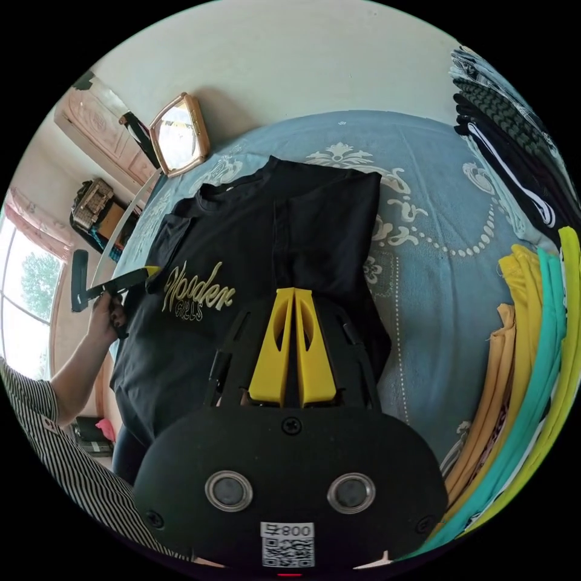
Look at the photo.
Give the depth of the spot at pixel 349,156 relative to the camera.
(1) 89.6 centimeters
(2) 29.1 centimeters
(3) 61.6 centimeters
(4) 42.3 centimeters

(2) 29.1 centimeters

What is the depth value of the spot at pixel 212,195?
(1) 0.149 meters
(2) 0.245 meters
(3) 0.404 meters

(3) 0.404 meters

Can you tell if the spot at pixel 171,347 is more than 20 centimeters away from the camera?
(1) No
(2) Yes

(2) Yes

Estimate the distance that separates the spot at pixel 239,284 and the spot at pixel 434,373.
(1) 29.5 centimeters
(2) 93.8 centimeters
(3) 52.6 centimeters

(1) 29.5 centimeters

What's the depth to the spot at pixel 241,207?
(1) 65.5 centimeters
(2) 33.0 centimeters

(2) 33.0 centimeters

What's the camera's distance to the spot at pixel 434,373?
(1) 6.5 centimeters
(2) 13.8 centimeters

(2) 13.8 centimeters

